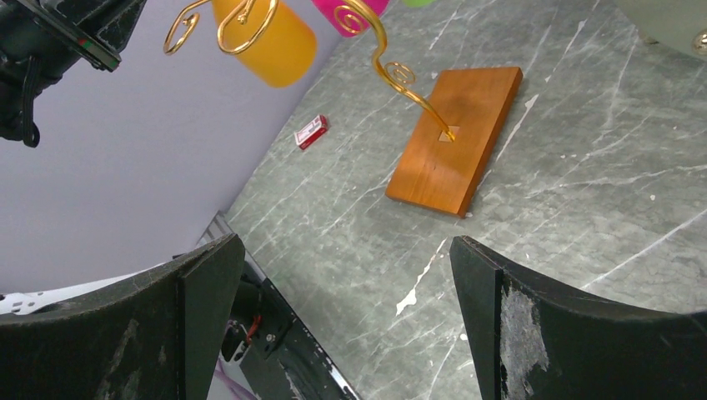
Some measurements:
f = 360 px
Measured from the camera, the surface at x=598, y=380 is 6 centimetres away.
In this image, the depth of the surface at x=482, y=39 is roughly 55 centimetres.
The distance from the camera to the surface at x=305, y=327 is 53 centimetres.
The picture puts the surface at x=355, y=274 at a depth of 51 centimetres.
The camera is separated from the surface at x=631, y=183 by 35 centimetres.
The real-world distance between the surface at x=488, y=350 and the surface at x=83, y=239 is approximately 81 centimetres.
